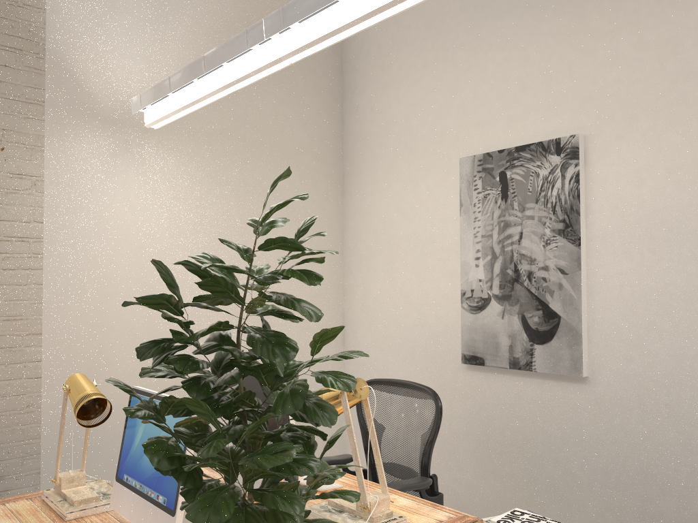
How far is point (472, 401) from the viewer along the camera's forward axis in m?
3.45

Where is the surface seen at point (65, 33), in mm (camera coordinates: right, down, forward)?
(-1458, -1223, 3104)

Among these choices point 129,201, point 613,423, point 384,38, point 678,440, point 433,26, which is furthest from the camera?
point 384,38

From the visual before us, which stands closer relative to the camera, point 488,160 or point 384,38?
point 488,160

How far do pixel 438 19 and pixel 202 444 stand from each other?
3.23m

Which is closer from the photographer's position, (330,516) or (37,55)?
(330,516)

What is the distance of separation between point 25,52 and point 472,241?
250 centimetres

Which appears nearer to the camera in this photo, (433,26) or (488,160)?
(488,160)

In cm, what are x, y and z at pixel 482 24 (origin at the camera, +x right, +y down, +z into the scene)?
(76, -141, 345)

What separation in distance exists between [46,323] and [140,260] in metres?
0.58

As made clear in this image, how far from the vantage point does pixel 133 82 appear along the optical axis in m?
3.34

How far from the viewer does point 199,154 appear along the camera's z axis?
3588mm

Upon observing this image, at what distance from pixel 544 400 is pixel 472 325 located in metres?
0.56

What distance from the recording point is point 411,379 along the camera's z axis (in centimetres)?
381

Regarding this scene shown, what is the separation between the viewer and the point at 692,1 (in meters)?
2.62

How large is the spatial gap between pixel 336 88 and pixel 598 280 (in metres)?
2.34

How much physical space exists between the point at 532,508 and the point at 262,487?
2425 millimetres

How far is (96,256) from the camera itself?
3176 millimetres

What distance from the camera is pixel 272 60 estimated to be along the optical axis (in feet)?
7.17

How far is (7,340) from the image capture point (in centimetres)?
289

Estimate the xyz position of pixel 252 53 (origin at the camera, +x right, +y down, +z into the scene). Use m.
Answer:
(-0.37, -0.82, 2.29)

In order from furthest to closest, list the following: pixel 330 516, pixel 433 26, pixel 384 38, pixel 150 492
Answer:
pixel 384 38, pixel 433 26, pixel 330 516, pixel 150 492

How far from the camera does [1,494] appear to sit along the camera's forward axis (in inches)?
112
